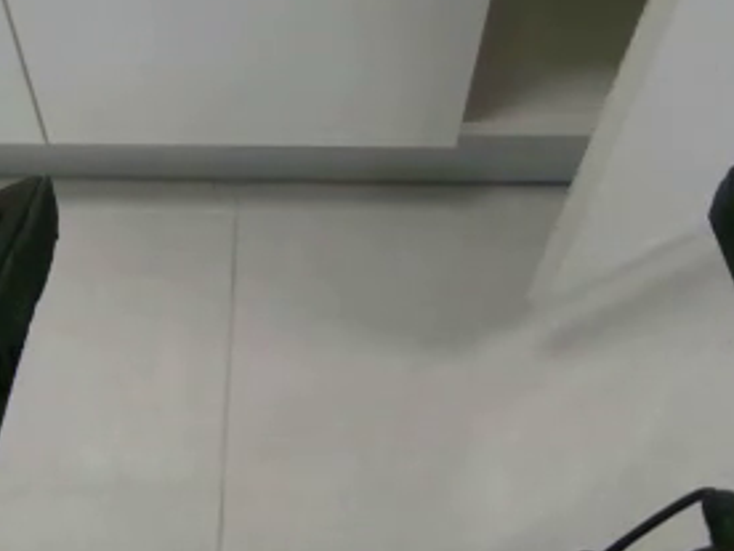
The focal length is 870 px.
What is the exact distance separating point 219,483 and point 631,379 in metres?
0.367

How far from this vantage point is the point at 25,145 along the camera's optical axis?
31.03 inches

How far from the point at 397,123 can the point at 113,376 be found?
32.4cm

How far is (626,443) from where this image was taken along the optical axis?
730 mm

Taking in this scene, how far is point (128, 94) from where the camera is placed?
0.685 metres

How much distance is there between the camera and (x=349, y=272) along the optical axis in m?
0.803

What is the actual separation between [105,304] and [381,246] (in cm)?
26.2

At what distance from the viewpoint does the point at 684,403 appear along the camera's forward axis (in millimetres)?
757

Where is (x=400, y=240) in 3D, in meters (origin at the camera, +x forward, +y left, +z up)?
(0.831, -0.031, 0.033)

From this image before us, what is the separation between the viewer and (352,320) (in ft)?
2.543

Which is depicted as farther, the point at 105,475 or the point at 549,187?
the point at 549,187

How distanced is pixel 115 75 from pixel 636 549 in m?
0.552

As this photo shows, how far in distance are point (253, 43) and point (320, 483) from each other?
347mm

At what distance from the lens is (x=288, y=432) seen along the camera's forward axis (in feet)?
2.322

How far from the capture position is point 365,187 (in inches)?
34.07

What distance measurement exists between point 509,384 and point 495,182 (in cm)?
23.1

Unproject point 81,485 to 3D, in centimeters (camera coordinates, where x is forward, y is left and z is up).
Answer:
(66.7, 22.5, -16.5)

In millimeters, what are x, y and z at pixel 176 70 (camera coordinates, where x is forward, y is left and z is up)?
(669, 150, 161)

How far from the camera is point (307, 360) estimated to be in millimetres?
746
